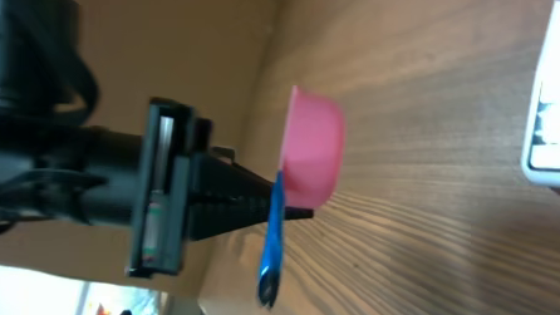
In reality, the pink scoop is 3 cm wide.
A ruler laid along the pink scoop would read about 7 cm.
